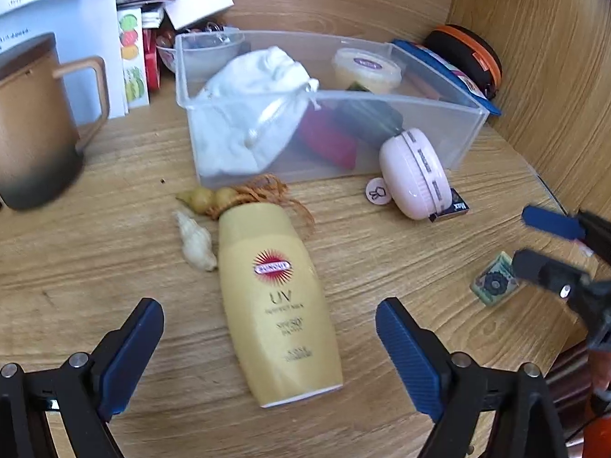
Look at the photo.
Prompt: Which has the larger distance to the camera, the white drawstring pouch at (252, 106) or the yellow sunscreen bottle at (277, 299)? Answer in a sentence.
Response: Measured from the camera, the farther of the white drawstring pouch at (252, 106) and the yellow sunscreen bottle at (277, 299) is the white drawstring pouch.

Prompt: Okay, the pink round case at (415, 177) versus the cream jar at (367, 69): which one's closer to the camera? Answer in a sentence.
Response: Out of the pink round case at (415, 177) and the cream jar at (367, 69), closest to the camera is the pink round case.

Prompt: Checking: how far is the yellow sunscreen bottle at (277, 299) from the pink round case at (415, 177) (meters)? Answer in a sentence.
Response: Taking depth into account, the yellow sunscreen bottle at (277, 299) and the pink round case at (415, 177) are 0.110m apart.

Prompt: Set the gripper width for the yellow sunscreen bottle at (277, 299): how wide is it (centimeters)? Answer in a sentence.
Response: Width-wise, the yellow sunscreen bottle at (277, 299) comes in at 4.6cm.

